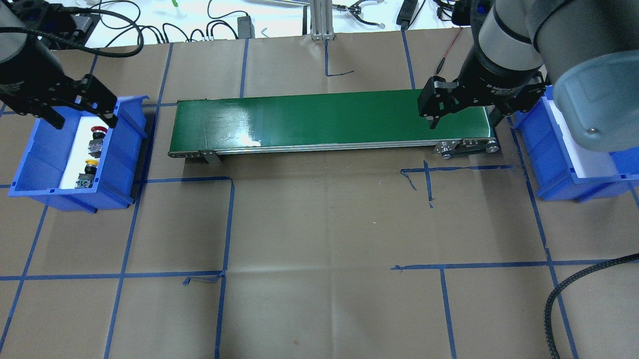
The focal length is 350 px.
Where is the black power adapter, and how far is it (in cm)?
(246, 30), 120.0 cm
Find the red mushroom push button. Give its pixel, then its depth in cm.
(99, 132), 90.0 cm
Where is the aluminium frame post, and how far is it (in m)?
(321, 11), 0.974 m
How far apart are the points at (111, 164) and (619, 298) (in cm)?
115.1
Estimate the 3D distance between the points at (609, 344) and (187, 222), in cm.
94.4
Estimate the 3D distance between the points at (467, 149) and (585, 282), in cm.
37.5
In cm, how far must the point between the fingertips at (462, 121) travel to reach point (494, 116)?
4.6
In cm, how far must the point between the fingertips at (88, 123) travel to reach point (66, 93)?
9.4
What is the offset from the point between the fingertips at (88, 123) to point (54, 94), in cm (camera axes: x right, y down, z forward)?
1.3, -2.5, -9.0
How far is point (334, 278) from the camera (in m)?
0.775
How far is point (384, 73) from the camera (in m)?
1.006
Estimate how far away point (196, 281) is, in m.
0.794
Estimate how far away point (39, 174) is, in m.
0.821
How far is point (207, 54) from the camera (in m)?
1.085
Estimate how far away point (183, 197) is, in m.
0.880
